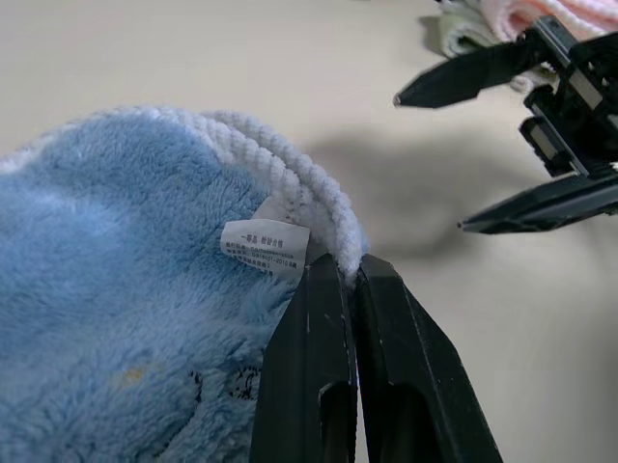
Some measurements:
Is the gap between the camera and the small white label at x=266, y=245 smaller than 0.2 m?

Yes

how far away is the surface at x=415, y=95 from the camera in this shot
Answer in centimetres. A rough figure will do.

19 cm, roughly.

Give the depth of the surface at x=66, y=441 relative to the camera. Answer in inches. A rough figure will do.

3 in, roughly.

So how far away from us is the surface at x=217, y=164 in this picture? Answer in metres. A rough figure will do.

0.12 m.

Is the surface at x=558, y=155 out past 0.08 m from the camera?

Yes

